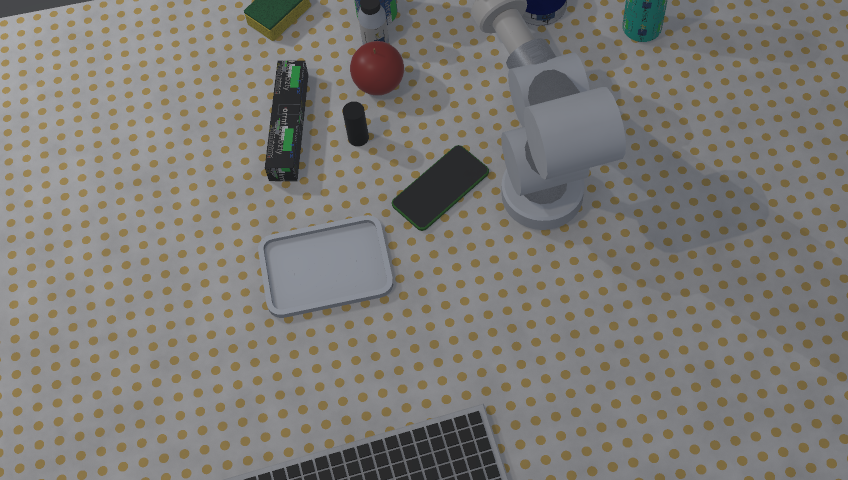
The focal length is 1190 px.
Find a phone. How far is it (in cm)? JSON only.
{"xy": [440, 187], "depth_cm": 174.5}
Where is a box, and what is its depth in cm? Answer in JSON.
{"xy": [287, 121], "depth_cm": 177.8}
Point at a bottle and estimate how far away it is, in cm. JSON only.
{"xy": [372, 22], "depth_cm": 181.7}
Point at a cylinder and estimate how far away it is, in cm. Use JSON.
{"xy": [355, 123], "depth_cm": 174.2}
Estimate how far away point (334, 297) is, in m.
1.68
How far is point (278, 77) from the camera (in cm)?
181.8
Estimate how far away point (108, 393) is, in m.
1.63
